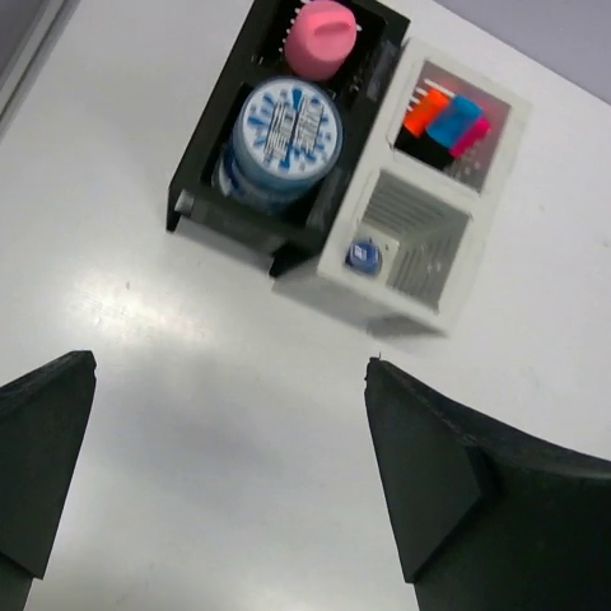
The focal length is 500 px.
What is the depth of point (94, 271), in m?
0.43
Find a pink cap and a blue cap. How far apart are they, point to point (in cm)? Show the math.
Pink cap: at (321, 38), depth ≈ 31.8 cm
Blue cap: at (457, 117), depth ≈ 36.4 cm
Offset across the image ≈ 11.2 cm
Depth offset = 36.4 − 31.8 = 4.6 cm
Straight-line distance = √(offset across the image² + depth offset²) = √(11.2² + 4.6²) = 12.1 cm
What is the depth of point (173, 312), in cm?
44.0
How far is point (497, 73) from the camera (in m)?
0.51
